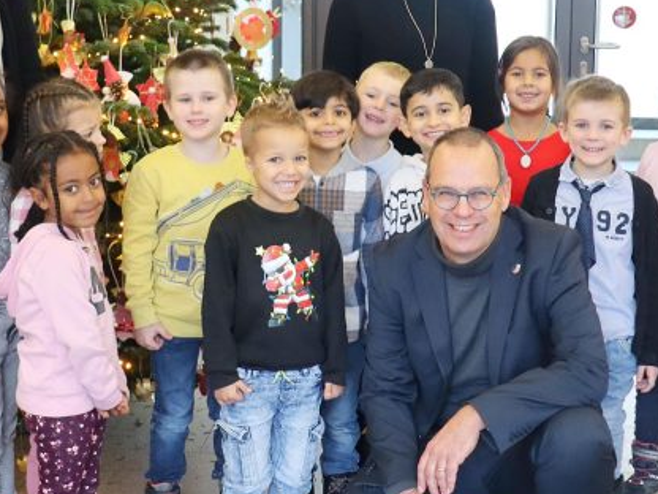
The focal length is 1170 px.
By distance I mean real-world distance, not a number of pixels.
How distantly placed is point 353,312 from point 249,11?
1.27m

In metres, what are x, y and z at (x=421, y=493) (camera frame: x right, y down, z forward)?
(0.20, 0.53, 2.59)

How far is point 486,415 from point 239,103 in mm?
1630

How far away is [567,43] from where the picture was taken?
20.4 ft

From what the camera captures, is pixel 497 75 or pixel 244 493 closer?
pixel 244 493

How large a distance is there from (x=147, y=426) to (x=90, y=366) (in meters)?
1.56

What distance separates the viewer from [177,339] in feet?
9.91

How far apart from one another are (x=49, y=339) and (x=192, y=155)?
0.63 metres

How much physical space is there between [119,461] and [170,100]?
1.40 metres

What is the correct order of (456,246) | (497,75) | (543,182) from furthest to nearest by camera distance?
1. (497,75)
2. (543,182)
3. (456,246)

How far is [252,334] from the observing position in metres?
2.81

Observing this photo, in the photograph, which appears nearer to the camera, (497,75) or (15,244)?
(15,244)

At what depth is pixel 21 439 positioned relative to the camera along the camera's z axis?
11.8ft

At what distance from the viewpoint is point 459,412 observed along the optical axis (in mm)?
2596

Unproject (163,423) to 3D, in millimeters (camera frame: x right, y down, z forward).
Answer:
(-434, 462, 3078)

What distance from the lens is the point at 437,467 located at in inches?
101

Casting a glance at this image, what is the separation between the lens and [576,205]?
3.12m

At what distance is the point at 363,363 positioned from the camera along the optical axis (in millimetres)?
3072

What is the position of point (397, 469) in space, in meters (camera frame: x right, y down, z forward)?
(0.15, 0.49, 2.62)

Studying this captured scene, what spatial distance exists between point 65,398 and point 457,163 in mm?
1026

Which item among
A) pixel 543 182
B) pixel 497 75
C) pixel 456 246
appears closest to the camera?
pixel 456 246

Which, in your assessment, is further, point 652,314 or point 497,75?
point 497,75

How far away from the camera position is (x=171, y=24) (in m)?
3.45
